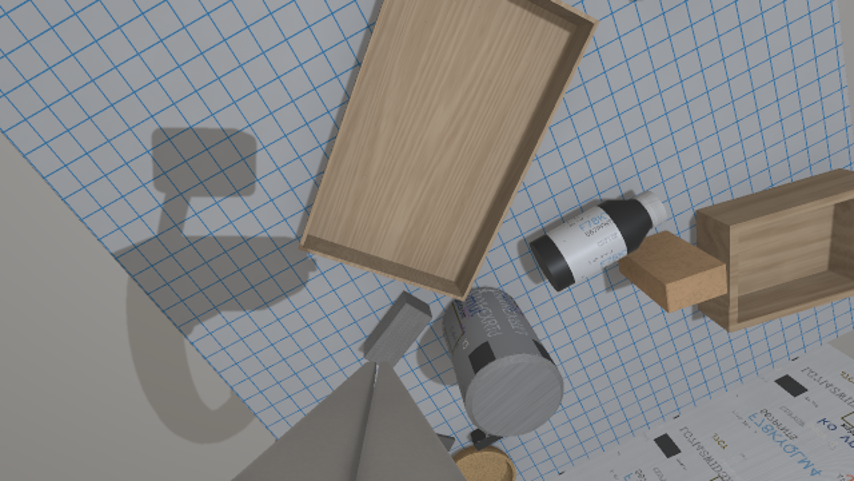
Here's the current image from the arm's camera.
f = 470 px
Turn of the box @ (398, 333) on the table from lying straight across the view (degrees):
54
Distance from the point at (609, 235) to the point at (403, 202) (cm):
16.6
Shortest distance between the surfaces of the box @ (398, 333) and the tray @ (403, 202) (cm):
2.0
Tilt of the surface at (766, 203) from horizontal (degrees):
90
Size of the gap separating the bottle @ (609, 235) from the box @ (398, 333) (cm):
10.4
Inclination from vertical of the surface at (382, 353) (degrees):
90
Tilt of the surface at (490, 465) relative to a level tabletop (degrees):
0
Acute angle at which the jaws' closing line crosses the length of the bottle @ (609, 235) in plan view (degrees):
30
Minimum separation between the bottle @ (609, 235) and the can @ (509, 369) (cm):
3.4
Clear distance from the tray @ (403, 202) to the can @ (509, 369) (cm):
0.8
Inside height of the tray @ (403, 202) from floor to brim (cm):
2.9
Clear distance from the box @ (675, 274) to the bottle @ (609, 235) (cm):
0.9
